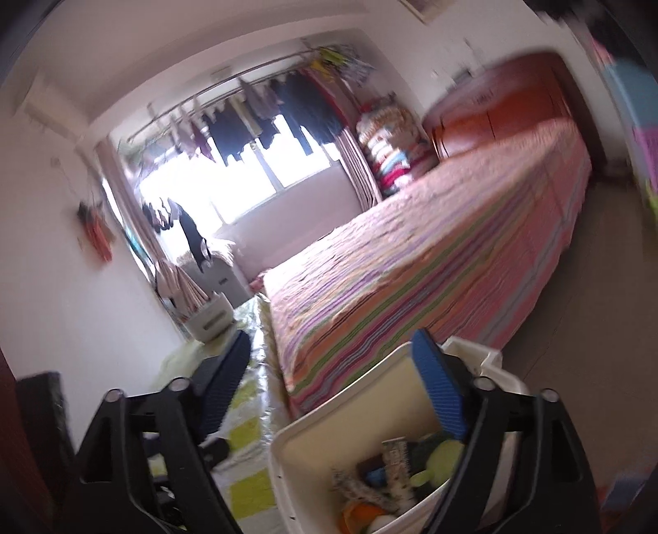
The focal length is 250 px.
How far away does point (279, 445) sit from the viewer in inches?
8.12

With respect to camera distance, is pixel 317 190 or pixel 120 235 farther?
pixel 317 190

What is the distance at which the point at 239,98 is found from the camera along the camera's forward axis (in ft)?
6.500

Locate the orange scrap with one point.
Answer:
(362,512)

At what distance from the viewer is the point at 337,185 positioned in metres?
2.976

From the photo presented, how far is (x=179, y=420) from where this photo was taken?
0.052 metres

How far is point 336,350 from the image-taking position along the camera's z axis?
406mm

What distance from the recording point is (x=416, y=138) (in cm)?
233.6

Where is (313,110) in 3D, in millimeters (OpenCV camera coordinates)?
(-186, -1631, 2236)

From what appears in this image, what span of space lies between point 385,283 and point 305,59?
3.076 m

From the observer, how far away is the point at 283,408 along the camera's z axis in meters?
0.320

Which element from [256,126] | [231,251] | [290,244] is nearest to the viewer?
[256,126]

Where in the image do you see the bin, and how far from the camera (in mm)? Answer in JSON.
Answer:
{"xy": [288, 452], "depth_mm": 205}

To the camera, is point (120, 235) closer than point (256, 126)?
Yes

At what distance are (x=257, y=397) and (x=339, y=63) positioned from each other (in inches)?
112.84

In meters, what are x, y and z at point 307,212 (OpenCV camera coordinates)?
(-0.278, -0.656, 2.903)

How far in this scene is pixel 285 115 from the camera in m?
2.256

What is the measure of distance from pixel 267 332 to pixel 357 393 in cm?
45.6

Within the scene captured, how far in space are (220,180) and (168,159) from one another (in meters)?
0.674
